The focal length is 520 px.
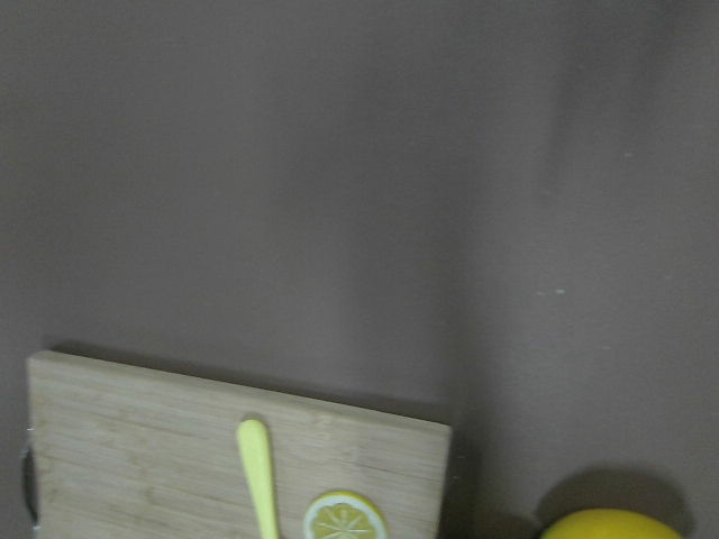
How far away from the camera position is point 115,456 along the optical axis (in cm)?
39.4

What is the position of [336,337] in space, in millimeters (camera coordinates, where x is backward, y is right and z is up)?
(-359, -17, -48)

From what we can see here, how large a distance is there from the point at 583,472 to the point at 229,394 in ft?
0.795

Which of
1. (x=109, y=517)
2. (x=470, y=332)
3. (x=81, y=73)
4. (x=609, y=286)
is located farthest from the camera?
(x=109, y=517)

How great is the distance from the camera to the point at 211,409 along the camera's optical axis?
0.369 metres

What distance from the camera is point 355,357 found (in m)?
0.359

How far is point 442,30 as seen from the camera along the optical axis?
30.8 cm

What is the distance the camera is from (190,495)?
383mm

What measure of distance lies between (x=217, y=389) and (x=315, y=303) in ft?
0.312

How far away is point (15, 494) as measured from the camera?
1.498 feet

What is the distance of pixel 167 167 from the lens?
36.8cm

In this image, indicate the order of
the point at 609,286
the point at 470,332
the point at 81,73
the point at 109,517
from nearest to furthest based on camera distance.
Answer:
the point at 609,286 < the point at 470,332 < the point at 81,73 < the point at 109,517

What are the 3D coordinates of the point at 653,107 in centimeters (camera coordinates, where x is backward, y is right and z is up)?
(-28.9, 16.3, 9.0)

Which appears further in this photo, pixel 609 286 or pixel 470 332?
pixel 470 332

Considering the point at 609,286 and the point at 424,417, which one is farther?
the point at 424,417

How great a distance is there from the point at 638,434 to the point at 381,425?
161 mm

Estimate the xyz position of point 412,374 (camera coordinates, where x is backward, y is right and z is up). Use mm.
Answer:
(-351, 35, -72)

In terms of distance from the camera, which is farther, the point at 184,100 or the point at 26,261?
the point at 26,261

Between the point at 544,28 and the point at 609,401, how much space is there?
227 mm

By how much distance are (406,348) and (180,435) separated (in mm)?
177

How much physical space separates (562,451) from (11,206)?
44.3 cm

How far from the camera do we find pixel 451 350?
34.2 cm

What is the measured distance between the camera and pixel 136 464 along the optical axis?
15.36 inches
